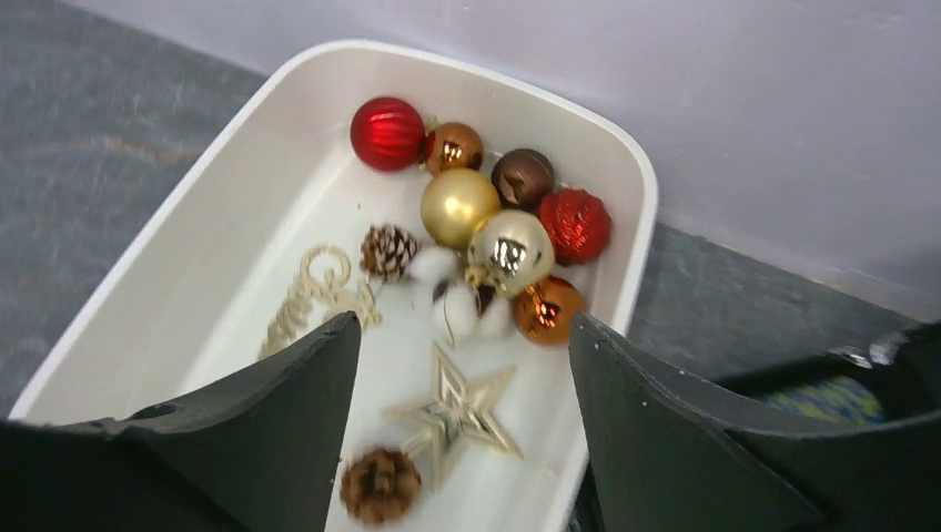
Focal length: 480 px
compared to the gold ball at x=457, y=204, the tray at x=644, y=212 is more to the right in this shot.
If the pine cone were picked up and set down at the tray at x=644, y=212, it would have traveled across the image to the right.
Looking at the image, the gold star is positioned relative to the gold ball at x=457, y=204 in this vertical direction: down.
Going from the red ball at x=386, y=133 to the gold ball at x=457, y=204 in camera left/right, up/down and forward/back terms: 5.2 centimeters to the right, 5.5 centimeters down and 2.5 centimeters back.
The answer for where the red ball at x=386, y=133 is vertically in the image relative to the pine cone is up.
